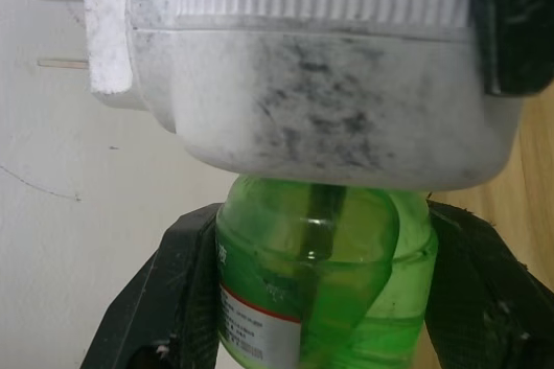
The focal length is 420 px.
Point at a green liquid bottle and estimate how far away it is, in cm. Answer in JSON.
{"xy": [319, 289], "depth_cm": 6.5}
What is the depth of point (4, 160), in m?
0.17
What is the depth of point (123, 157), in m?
0.21
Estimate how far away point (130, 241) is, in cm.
20.2
